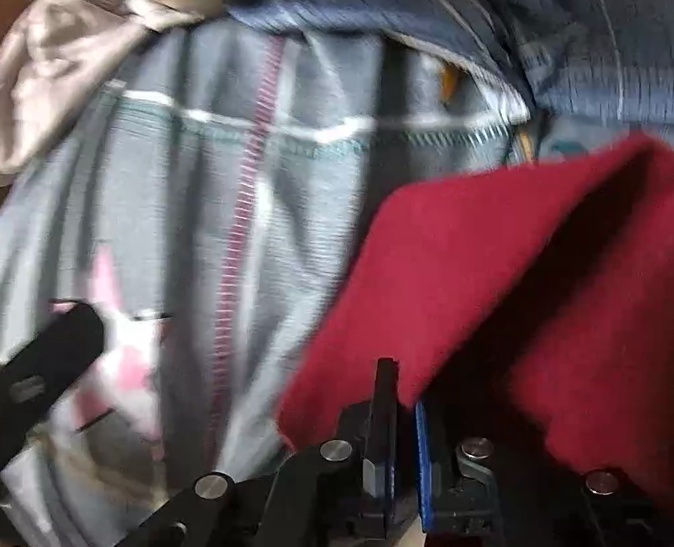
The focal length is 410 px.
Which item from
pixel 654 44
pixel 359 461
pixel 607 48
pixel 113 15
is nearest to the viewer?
pixel 359 461

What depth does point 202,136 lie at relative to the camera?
163 mm

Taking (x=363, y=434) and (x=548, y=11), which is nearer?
(x=363, y=434)

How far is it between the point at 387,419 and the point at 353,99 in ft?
0.41

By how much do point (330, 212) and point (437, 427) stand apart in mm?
91

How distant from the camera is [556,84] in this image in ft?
0.53

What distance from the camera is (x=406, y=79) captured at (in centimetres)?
16.0

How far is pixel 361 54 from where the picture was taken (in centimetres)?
15.3

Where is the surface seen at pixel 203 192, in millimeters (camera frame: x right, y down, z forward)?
(-56, -33, 159)

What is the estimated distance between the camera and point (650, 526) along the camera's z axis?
4.4 centimetres

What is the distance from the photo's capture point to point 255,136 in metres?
0.16

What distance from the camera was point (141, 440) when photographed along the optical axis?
15.5 cm

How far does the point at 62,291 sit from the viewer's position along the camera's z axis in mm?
156

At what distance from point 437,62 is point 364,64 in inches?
1.38

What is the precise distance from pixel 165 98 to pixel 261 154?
6.2cm

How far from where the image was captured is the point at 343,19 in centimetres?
15.0

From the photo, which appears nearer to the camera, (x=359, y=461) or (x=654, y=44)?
(x=359, y=461)

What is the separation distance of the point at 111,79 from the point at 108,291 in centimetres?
11.6

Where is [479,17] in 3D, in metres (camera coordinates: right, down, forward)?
(0.061, -0.118, 0.149)

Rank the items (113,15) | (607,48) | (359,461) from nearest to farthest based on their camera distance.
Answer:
(359,461)
(607,48)
(113,15)

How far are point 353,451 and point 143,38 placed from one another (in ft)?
0.75

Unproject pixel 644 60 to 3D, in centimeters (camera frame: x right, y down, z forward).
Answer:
(13.5, -9.8, 12.3)
